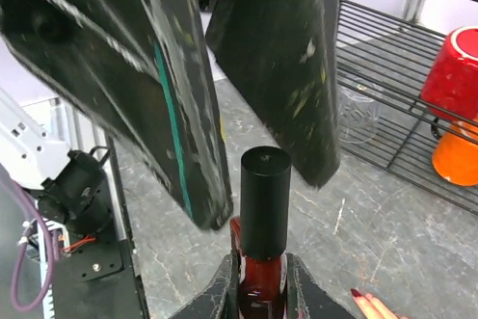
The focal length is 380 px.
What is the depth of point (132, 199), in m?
0.614
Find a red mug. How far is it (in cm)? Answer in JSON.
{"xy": [476, 56], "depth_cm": 43.8}
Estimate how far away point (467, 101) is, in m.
0.474
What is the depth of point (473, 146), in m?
0.536
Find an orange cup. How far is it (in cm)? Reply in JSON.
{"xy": [461, 162], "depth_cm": 56.9}
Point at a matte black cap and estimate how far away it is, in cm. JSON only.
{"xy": [266, 165], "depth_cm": 10.3}
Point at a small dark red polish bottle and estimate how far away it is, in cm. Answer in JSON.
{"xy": [259, 227], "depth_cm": 11.1}
